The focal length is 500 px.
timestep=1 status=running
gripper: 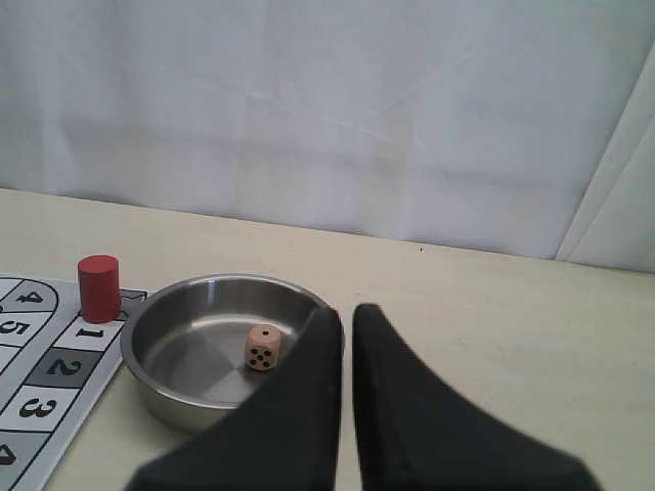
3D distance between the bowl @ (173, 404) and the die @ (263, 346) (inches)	3.9
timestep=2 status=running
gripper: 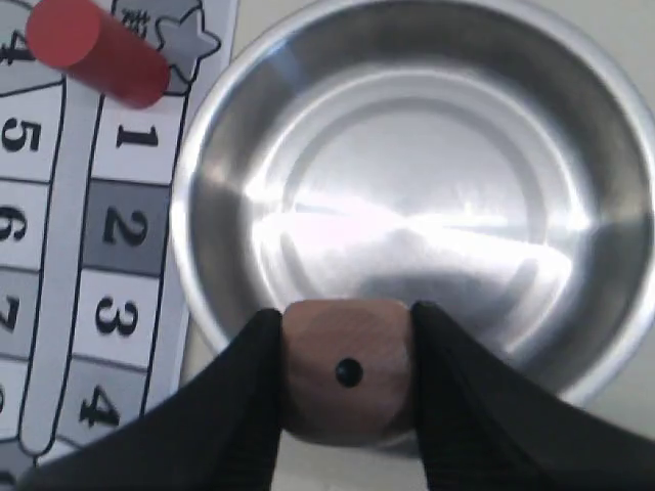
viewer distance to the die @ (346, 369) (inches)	4.1
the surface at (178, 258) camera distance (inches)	7.7
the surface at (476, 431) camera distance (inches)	2.9
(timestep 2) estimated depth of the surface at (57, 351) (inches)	9.9
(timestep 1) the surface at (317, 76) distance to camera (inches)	25.0
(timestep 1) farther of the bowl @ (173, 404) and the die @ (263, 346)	die
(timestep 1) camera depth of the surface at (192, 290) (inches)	18.8
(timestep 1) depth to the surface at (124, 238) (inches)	24.9
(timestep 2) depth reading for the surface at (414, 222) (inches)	8.8
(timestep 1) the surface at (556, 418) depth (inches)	17.0
